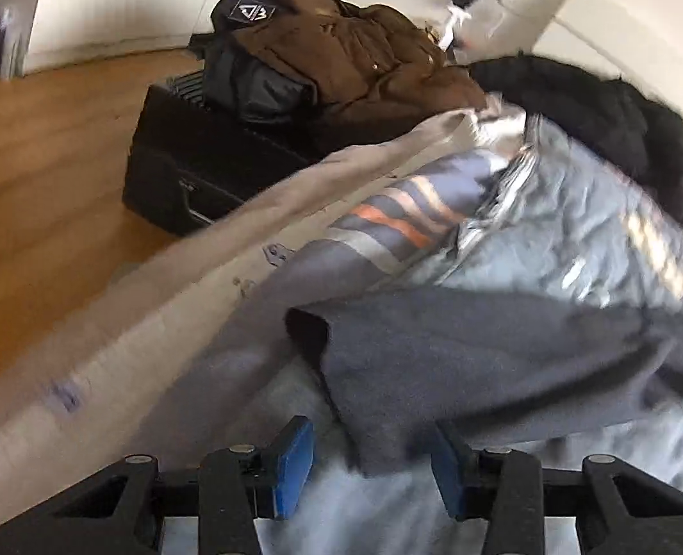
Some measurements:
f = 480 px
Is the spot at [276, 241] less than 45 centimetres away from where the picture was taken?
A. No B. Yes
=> B. Yes
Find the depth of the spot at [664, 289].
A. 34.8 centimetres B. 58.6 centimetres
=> B. 58.6 centimetres
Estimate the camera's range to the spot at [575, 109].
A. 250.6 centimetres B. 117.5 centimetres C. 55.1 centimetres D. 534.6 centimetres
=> B. 117.5 centimetres
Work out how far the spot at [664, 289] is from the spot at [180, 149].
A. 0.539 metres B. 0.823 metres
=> B. 0.823 metres
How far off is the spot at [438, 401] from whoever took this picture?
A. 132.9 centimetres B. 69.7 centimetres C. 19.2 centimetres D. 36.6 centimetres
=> C. 19.2 centimetres
